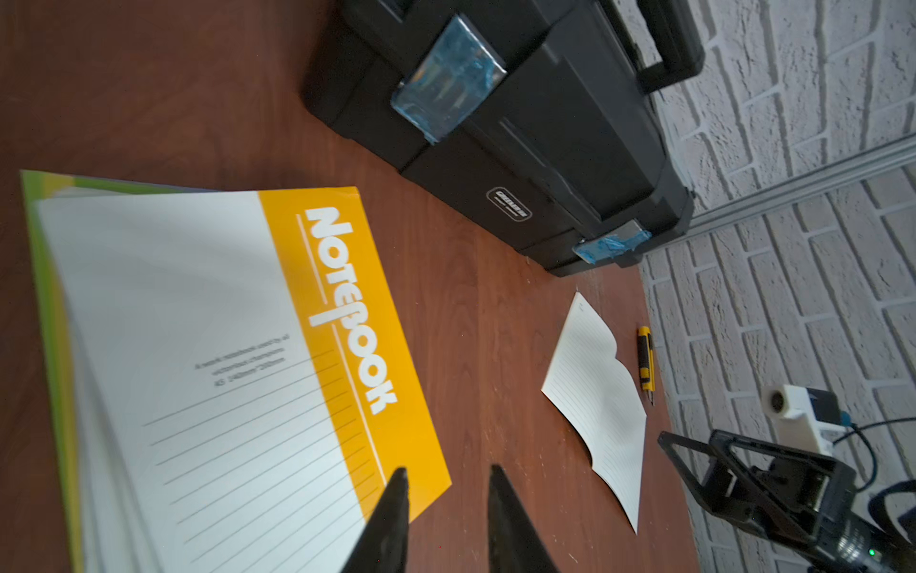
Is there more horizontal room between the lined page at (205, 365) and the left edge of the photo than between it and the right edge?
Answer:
no
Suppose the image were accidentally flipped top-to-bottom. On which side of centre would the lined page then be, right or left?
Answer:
left
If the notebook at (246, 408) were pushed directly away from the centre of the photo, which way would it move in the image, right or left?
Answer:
left
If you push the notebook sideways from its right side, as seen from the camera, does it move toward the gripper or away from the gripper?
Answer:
away from the gripper
